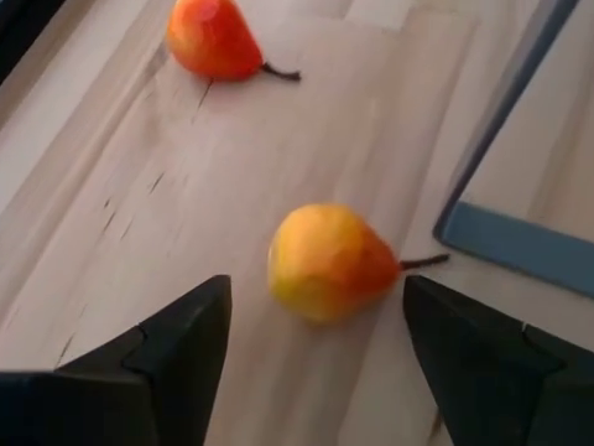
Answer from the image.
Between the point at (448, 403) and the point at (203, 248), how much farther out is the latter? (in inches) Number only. 1.7
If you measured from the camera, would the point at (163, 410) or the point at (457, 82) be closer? point at (163, 410)
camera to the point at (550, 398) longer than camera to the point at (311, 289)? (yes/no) No
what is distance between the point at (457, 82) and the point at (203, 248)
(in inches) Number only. 4.1
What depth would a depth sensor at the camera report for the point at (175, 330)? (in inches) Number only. 2.8
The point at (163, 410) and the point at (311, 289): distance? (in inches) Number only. 1.8
